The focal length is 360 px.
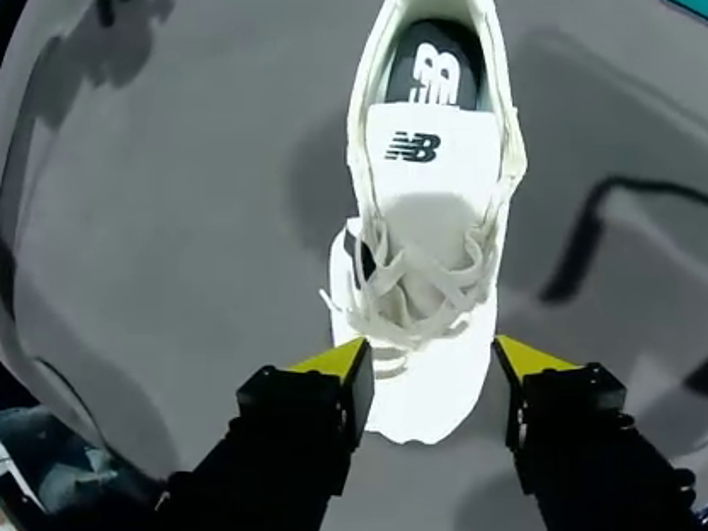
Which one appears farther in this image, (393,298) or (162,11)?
(162,11)

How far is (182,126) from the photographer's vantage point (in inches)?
10.90

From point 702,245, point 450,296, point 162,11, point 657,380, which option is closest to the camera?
point 450,296

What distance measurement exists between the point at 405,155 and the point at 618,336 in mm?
230

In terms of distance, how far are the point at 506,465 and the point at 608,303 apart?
162 millimetres

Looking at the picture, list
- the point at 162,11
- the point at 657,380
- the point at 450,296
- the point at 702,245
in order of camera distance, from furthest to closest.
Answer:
the point at 162,11 → the point at 657,380 → the point at 702,245 → the point at 450,296

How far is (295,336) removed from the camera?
274mm

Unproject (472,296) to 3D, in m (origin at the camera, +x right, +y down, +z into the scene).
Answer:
(0.047, 0.014, 0.141)

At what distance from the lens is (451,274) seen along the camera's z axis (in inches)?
5.60

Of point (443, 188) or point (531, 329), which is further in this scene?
point (531, 329)

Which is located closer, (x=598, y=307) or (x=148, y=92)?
(x=598, y=307)

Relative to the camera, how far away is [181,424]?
30.9cm

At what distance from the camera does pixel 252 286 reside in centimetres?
27.7

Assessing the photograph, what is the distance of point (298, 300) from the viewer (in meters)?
0.271

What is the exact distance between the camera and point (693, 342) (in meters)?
0.215

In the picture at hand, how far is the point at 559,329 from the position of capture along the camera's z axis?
0.782 feet

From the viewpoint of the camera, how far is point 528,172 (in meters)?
0.231

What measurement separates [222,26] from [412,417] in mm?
347

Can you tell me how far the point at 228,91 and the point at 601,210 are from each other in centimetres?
31.6

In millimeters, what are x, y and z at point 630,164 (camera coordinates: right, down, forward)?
(214, -74, 213)

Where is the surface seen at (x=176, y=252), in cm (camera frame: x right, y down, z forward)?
(-15.6, -0.6, 28.8)

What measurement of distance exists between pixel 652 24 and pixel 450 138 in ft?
0.917

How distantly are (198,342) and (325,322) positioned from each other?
0.122 m
